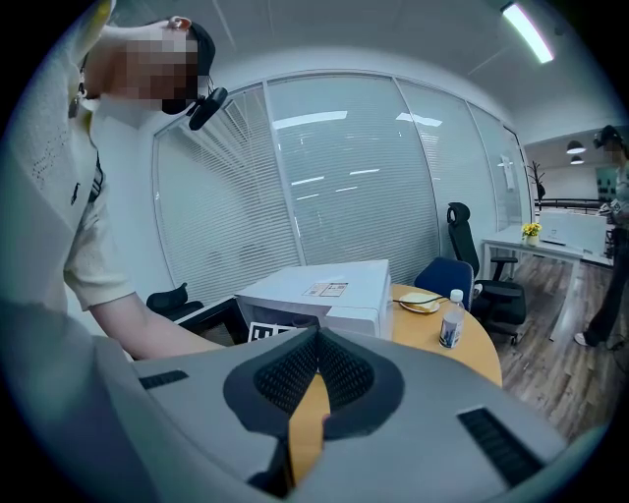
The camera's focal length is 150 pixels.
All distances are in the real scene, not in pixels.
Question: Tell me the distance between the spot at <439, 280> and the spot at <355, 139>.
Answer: 1.14 m.

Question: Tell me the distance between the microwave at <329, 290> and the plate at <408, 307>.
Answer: 0.48 m.

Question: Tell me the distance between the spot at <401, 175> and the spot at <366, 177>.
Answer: 0.30 m.

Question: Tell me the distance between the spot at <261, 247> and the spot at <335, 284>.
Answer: 0.73 m.

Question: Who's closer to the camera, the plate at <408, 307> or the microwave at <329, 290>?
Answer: The microwave.

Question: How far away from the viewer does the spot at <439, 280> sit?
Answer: 0.81 m.

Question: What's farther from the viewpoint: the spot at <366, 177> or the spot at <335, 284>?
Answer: The spot at <366, 177>.

